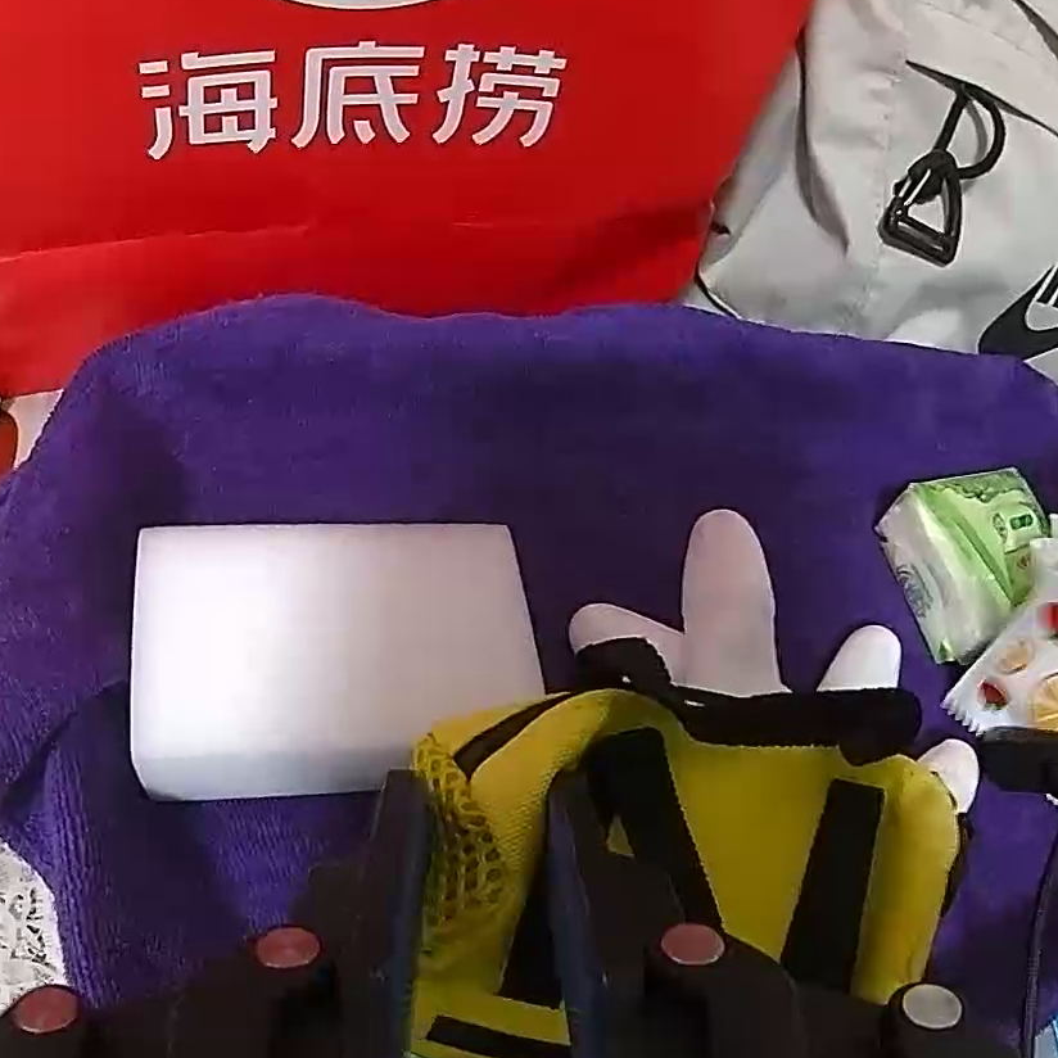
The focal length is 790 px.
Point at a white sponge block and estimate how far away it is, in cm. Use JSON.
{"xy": [289, 656], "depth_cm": 14.1}
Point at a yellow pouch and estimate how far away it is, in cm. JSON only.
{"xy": [824, 859], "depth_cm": 12.7}
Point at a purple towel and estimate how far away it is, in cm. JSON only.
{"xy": [604, 430], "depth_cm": 21.7}
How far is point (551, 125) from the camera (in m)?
0.166
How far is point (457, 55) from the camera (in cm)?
14.4
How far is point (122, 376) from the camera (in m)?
0.168
